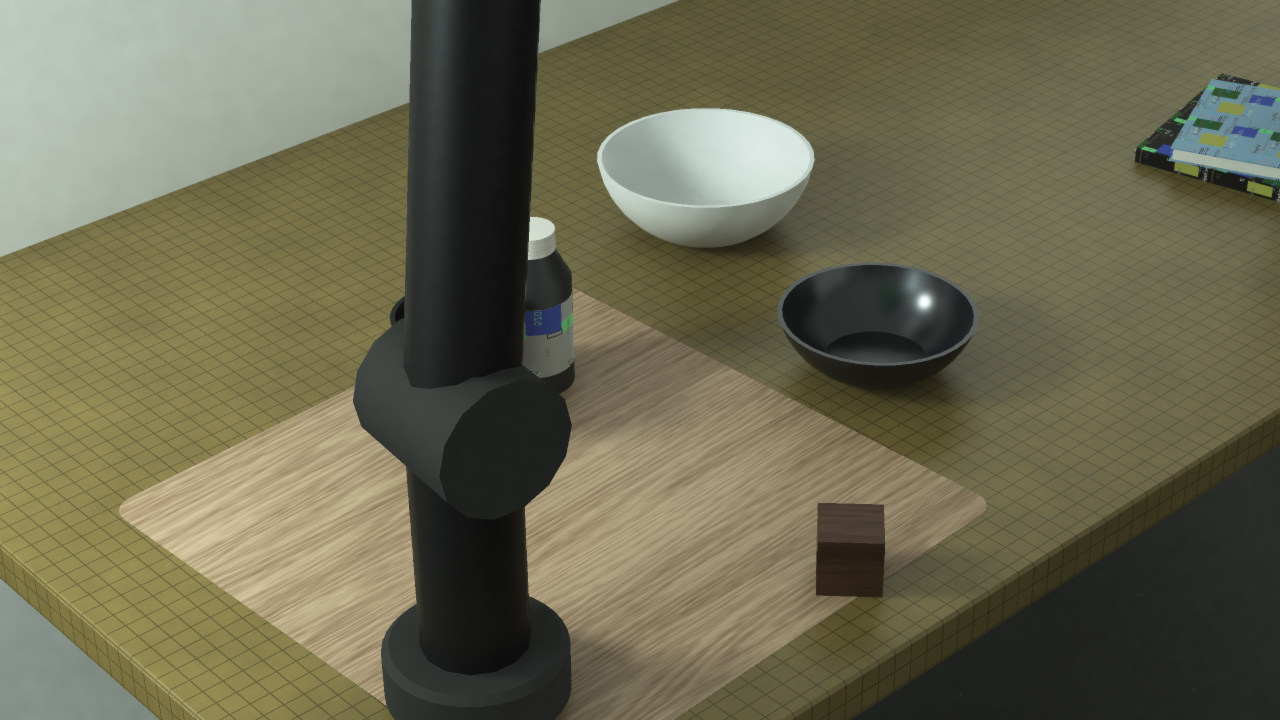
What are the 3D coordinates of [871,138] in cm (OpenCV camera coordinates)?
(17.1, -16.4, 178.9)

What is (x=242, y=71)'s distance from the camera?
5.679 feet

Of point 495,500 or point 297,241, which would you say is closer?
point 495,500

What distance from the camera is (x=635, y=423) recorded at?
146.8 cm

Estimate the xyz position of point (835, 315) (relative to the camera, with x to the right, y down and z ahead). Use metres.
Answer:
(0.125, -0.028, 1.547)

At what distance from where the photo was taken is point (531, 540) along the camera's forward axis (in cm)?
136.7

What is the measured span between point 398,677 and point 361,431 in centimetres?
28.0

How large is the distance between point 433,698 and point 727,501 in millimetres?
263

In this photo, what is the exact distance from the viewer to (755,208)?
62.93 inches

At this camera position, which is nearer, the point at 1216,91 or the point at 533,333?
the point at 533,333

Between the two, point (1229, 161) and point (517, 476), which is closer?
point (517, 476)

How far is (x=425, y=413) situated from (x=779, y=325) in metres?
0.480

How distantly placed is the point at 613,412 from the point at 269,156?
0.432 meters

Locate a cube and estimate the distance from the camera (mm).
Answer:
(850, 550), 1303 mm

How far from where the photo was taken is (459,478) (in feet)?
3.691

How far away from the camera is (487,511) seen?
3.757 feet

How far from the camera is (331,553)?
1359mm

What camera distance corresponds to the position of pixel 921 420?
1.467 metres
